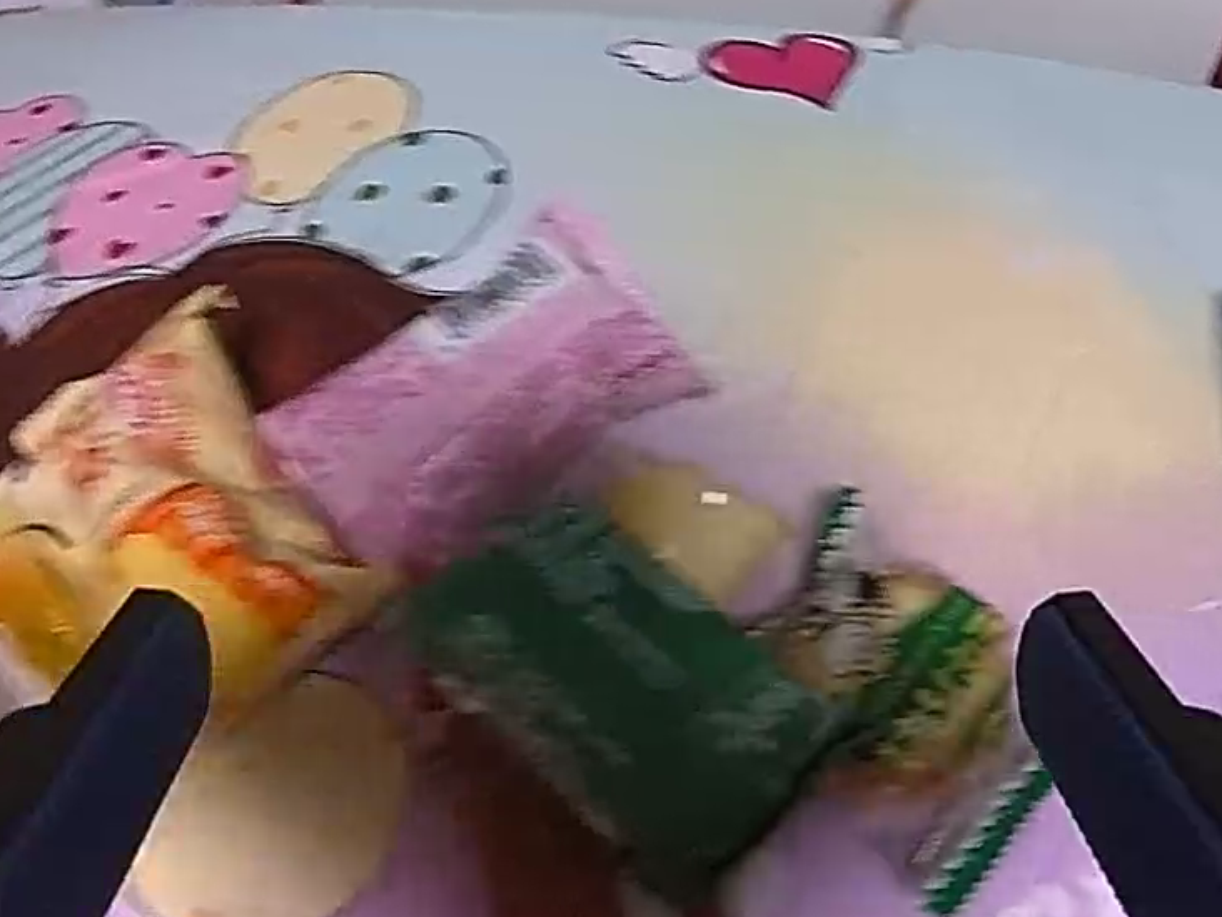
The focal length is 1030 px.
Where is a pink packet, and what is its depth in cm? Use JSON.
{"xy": [486, 401], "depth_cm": 22.1}
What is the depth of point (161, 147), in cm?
32.2
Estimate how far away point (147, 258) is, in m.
0.29
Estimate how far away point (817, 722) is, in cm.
16.7
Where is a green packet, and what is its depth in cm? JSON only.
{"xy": [625, 687], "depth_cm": 16.7}
